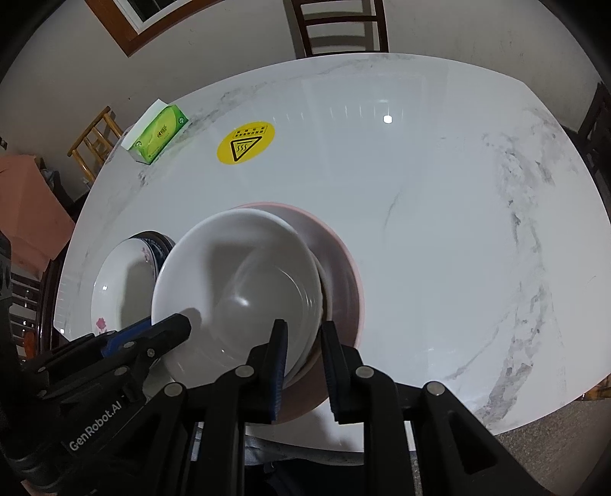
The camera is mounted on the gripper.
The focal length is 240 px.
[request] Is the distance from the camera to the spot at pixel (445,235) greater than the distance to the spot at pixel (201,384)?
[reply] yep
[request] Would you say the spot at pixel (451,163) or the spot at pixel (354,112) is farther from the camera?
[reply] the spot at pixel (354,112)
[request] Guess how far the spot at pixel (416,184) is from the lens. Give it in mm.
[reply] 229 millimetres
